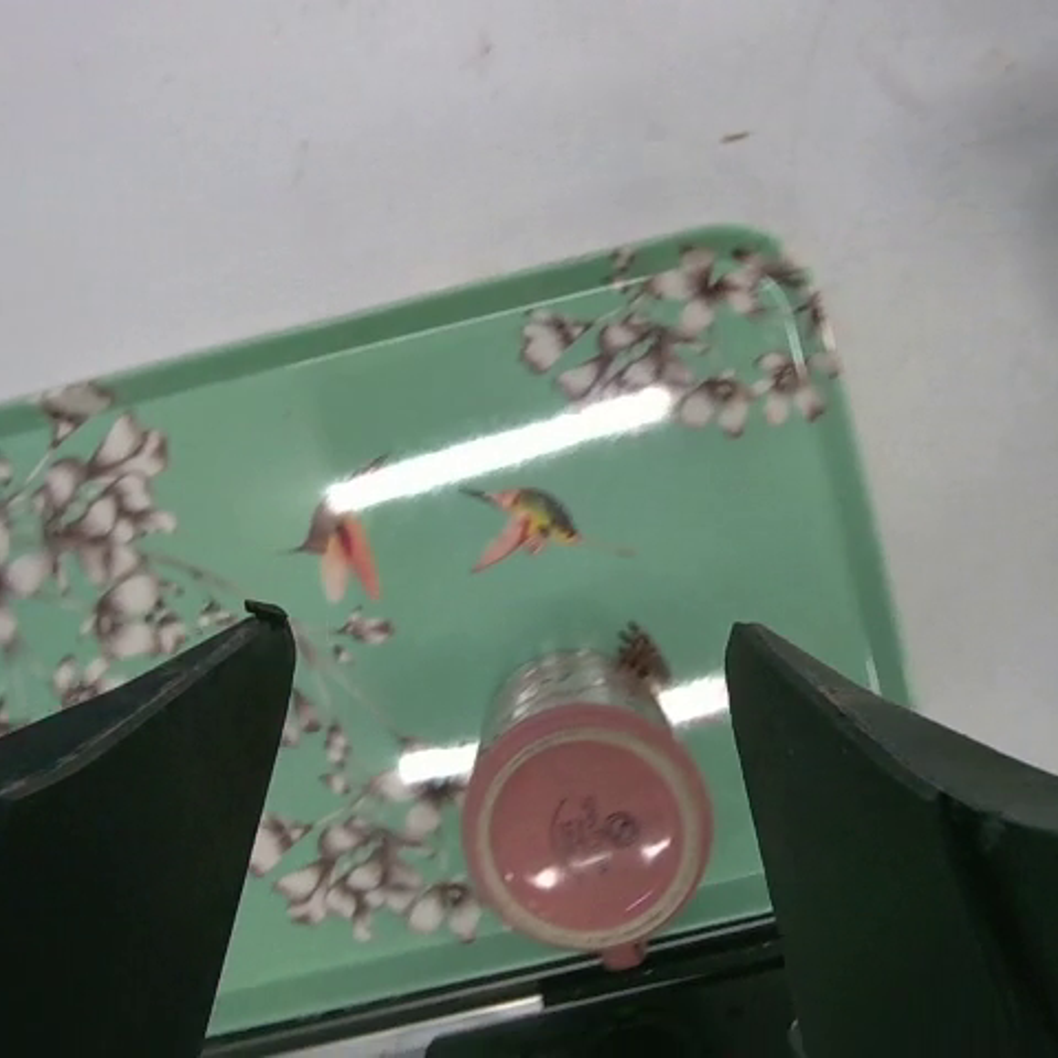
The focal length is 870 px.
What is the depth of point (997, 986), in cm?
6.4
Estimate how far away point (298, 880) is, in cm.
40.9
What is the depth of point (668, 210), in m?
0.402
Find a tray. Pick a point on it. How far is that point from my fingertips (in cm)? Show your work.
Where the fingertips would meet: pixel (504, 638), depth ≈ 14.9 cm
Tray: pixel (594, 450), depth ≈ 40.2 cm
Ahead = object depth - fingertip depth = 40.2 - 14.9 = 25.3 cm
Right of the fingertips ≈ 3.3 cm
Down from the fingertips ≈ -5.8 cm
Distance = sqrt(ahead^2 + right^2 + down^2) = sqrt(25.3^2 + 3.3^2 + (-5.8)^2) = 26.2 cm
